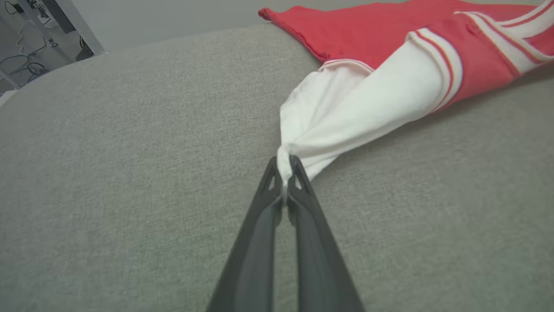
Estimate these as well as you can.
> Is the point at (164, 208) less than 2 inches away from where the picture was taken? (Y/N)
N
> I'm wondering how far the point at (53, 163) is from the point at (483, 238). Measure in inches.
My estimate is 12.7 inches.
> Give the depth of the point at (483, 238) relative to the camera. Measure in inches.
Depth: 4.9 inches.
